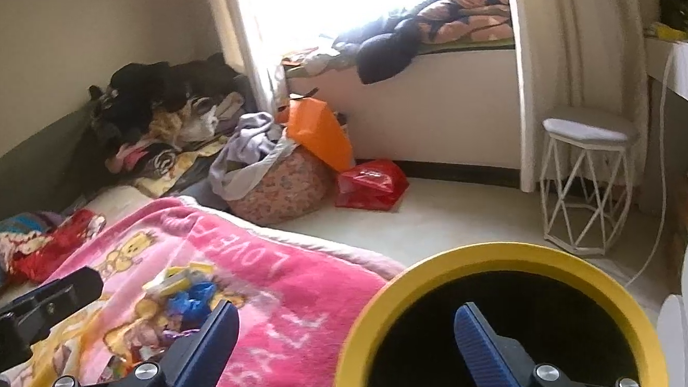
Prompt: Would you say the red plastic bag at x=374, y=185 is narrower than 30 inches?
(A) Yes (B) No
Response: (A) Yes

Prompt: in the photo, does the bin at x=402, y=382 have to go down or up to get to the red plastic bag at x=374, y=185?
(A) up (B) down
Response: (A) up

Prompt: Is the red plastic bag at x=374, y=185 a place that the bin at x=402, y=382 reaches by moving closer to the camera or farther from the camera?
(A) farther (B) closer
Response: (A) farther

